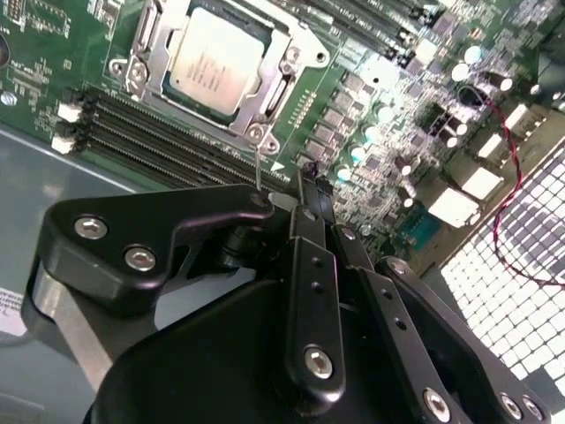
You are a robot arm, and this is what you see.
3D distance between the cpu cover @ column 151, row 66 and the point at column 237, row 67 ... 5 centimeters.
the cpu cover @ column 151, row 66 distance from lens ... 18 centimeters.
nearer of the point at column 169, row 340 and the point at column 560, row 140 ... The point at column 169, row 340.
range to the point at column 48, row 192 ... 19 centimeters.
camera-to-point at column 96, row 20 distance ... 18 centimeters.
